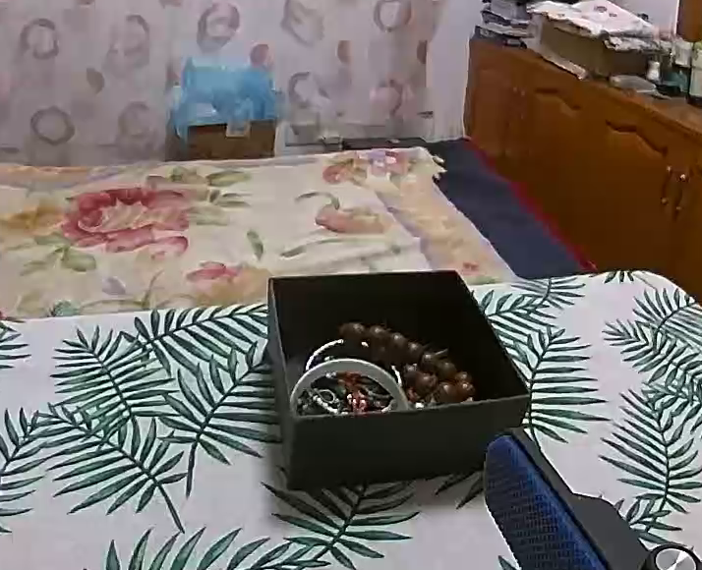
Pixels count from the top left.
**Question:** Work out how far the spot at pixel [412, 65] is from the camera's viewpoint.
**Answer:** Somewhere near 221.9 centimeters.

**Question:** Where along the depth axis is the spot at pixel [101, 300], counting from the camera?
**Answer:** The camera is 91.7 centimeters from the spot at pixel [101, 300].

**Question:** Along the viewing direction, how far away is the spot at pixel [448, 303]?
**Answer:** 40.9 centimeters, roughly.

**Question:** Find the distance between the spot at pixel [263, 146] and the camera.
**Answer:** Roughly 196.9 centimeters from the viewpoint.

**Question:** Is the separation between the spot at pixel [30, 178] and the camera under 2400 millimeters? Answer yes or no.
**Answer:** yes

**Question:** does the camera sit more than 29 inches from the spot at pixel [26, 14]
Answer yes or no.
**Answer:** yes

